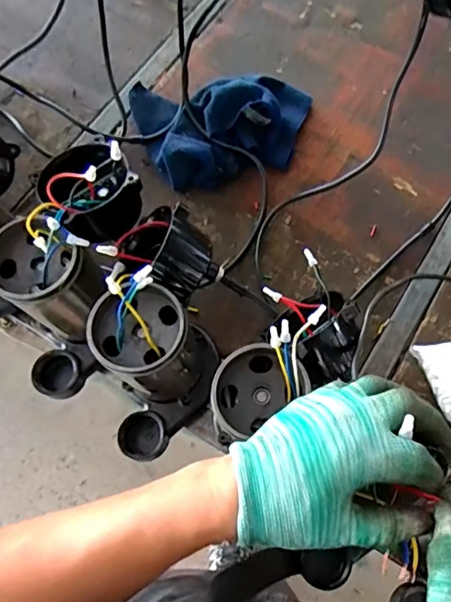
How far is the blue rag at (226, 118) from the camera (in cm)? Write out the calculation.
Edges: (131, 116), (312, 101)
Actual size ~ 26.4 cm
Size in pixels = sqrt((312 - 131)**2 + (116 - 101)**2) = 182 px
Focal length ~ 500 px
Distance = focal length * actual size / size in pixels = 500 * 26.4 / 182 = 72.5 cm
